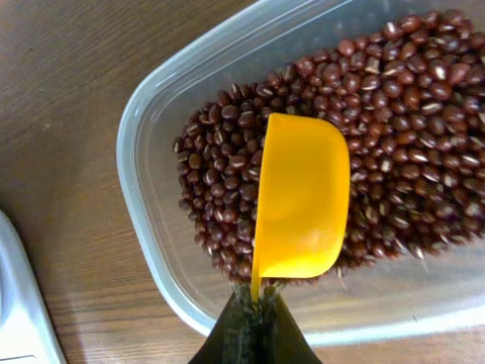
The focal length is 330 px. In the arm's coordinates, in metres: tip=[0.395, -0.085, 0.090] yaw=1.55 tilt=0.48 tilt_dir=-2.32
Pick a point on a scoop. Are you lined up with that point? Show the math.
Scoop: pixel (289, 254)
Where the gripper would land: (324, 224)
Gap right in the picture ≈ 0.007 m (measured in the arm's xy plane; from this camera angle, the point appears left of the landing spot)
Gap up in the picture ≈ 0.012 m (measured in the arm's xy plane; from this camera angle, the point appears below the landing spot)
Picture right, in the arm's axes = (cos(yaw), sin(yaw)) = (cos(1.55), sin(1.55)) = (0.021, 1.000)
Picture up, in the arm's axes = (-sin(yaw), cos(yaw)) = (-1.000, 0.021)
Move = gap right × picture right + gap up × picture up = 0.007 × (0.021, 1.000) + 0.012 × (-1.000, 0.021) = (-0.012, 0.007) m
New position = tip + move = (0.395, -0.085) + (-0.012, 0.007) = (0.383, -0.078) m
Distance to move = √((-0.012)² + 0.007²) = 0.014 m
Lined up (within 0.02 m)? 0.014 < 0.02, so yes
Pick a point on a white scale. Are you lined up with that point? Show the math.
White scale: pixel (8, 338)
Where the gripper would land: (324, 224)
Gap right in the picture ≈ -0.262 m
Gap up in the picture ≈ -0.121 m
Picture right, in the arm's axes = (cos(yaw), sin(yaw)) = (cos(1.55), sin(1.55)) = (0.021, 1.000)
Picture up, in the arm's axes = (-sin(yaw), cos(yaw)) = (-1.000, 0.021)
Move = gap right × picture right + gap up × picture up = -0.262 × (0.021, 1.000) + (-0.121) × (-1.000, 0.021) = (0.115, -0.265) m
New position = tip + move = (0.395, -0.085) + (0.115, -0.265) = (0.510, -0.350) m
Distance to move = √(0.115² + (-0.265)²) = 0.289 m
Lined up (within 0.02 m)? 0.289 ≥ 0.02, so no
